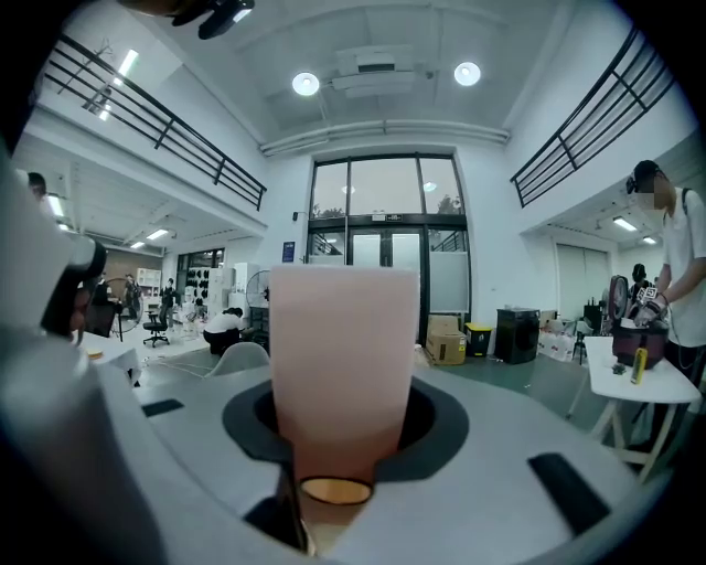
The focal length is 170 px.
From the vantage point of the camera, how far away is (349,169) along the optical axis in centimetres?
345.4

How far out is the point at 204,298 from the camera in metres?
4.09

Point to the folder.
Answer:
(342,354)

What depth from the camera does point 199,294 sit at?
4.15m

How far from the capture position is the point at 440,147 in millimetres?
2809

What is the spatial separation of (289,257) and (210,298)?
7.330 feet

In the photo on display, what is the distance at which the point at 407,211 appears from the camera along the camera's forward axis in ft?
10.24

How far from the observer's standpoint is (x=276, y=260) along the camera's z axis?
3.25 metres

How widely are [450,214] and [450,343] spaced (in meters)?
2.38

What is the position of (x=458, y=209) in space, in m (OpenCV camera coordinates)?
(2.158, -1.411, 2.910)

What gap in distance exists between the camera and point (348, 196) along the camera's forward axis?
3.40 metres

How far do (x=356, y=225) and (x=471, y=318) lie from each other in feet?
9.31

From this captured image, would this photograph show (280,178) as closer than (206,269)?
Yes

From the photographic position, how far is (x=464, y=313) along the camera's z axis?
2.77 m

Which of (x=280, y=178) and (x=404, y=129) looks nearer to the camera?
(x=404, y=129)

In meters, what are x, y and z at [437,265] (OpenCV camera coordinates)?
(1.601, -0.245, 2.924)

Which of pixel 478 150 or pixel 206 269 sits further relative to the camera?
pixel 206 269

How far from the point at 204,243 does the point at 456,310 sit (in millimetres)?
6559
